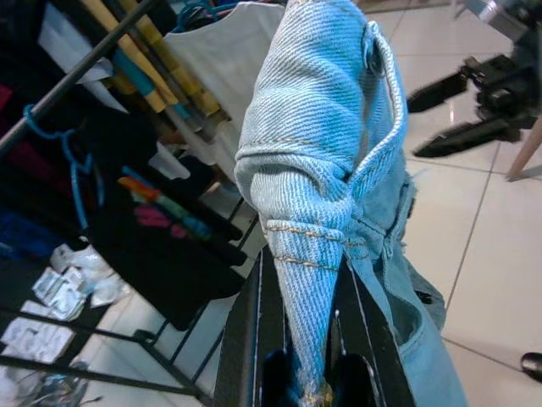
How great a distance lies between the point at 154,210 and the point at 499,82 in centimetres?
63.1

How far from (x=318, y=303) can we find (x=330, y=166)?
0.031m

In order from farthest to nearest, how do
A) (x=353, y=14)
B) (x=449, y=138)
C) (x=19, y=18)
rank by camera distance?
(x=19, y=18), (x=449, y=138), (x=353, y=14)

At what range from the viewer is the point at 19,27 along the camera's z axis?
0.517m

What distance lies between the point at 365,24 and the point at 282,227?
2.68 inches

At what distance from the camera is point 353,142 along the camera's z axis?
8.7 centimetres

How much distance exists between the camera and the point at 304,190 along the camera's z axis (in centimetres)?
7.8

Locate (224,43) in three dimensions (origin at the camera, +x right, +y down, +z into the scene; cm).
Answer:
(-10.9, -34.9, 75.4)

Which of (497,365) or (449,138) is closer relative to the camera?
(449,138)

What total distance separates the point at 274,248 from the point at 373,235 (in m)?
0.059

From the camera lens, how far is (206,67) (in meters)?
0.771

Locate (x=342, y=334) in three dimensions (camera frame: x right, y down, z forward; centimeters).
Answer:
(1.3, 2.5, 6.6)

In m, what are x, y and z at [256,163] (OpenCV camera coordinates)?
(-0.005, -0.010, 0.089)

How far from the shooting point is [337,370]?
0.216ft

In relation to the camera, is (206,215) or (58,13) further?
(206,215)

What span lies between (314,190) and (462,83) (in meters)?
0.308

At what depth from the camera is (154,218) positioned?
0.717m

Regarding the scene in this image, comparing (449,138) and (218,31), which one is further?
(218,31)

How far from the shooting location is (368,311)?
7.2 centimetres

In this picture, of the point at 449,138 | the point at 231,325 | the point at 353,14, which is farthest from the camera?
the point at 449,138

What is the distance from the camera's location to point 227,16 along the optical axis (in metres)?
0.717

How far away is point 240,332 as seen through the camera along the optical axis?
68mm
